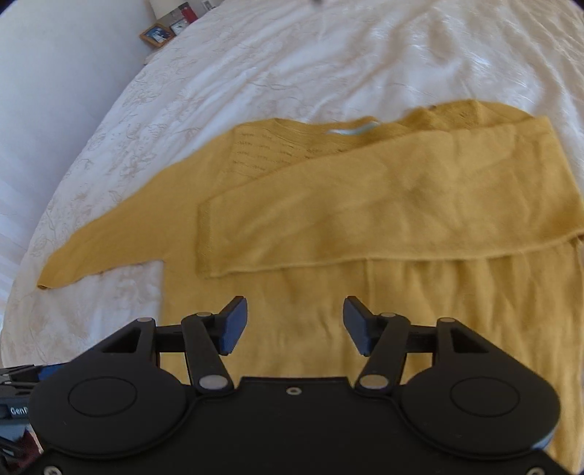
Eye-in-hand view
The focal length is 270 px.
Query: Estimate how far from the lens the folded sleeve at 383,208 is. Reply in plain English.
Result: Around 20.5 cm.
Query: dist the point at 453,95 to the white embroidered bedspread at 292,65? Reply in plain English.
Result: Somewhere around 25.0 cm.
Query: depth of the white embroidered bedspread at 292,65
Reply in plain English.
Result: About 36.6 cm from the camera.
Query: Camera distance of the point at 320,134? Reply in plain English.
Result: I'd estimate 26.9 cm.
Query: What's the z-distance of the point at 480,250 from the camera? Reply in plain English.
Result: It's about 16.8 cm away.
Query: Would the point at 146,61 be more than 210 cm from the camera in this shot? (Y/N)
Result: N
